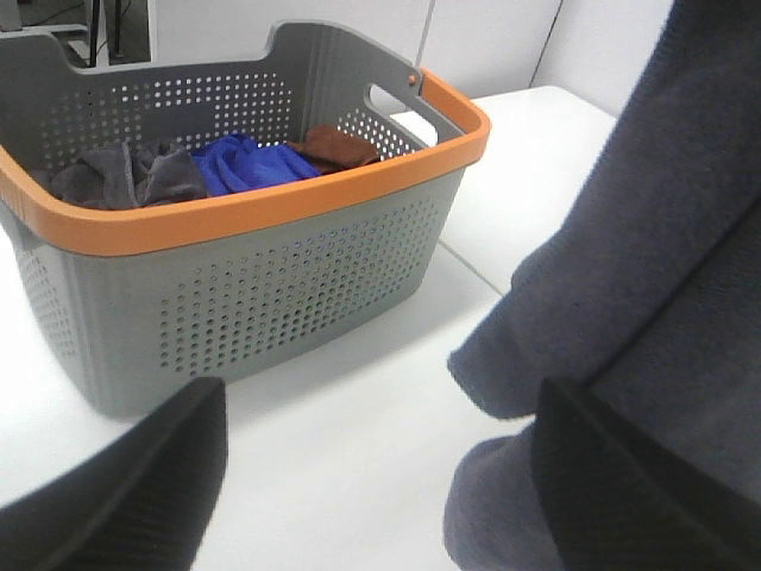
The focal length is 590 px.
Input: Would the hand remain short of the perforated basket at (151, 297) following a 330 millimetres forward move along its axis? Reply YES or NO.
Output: NO
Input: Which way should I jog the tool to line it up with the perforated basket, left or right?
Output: The answer is left.
